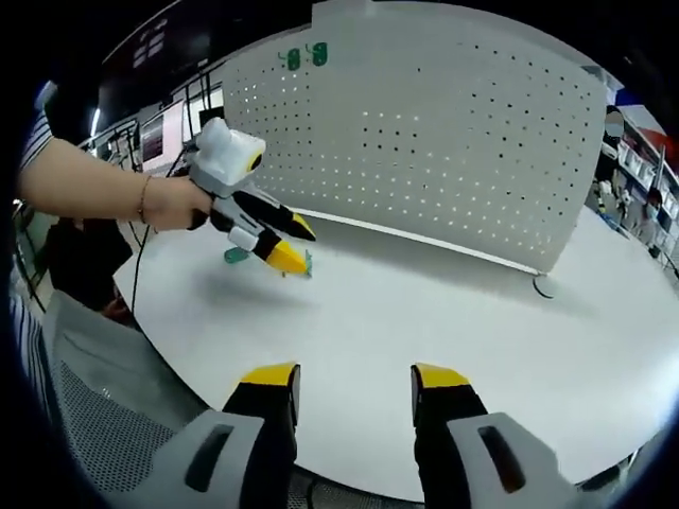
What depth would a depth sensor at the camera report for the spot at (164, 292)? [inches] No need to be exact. 11
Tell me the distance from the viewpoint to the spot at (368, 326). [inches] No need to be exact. 10
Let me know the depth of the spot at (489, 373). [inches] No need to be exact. 8
